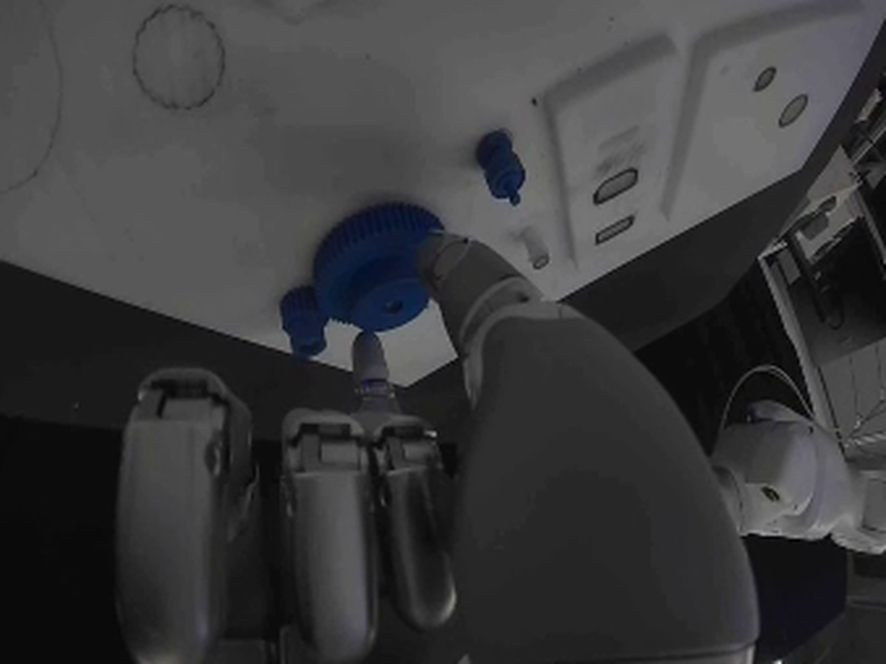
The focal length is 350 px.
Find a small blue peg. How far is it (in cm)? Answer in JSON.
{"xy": [497, 160], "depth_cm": 11.2}
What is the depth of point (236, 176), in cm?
8.8
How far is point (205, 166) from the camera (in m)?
0.080
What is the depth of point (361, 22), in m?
0.068
